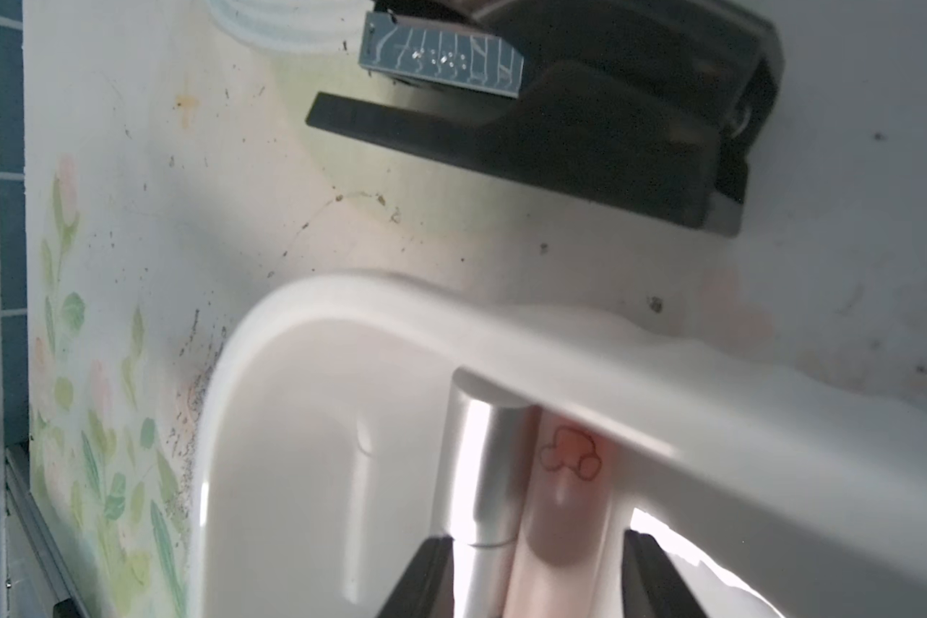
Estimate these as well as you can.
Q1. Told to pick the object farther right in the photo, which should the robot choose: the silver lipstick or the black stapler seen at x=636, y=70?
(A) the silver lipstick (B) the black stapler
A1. (B) the black stapler

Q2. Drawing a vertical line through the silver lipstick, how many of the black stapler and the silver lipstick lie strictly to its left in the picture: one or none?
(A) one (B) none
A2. (B) none

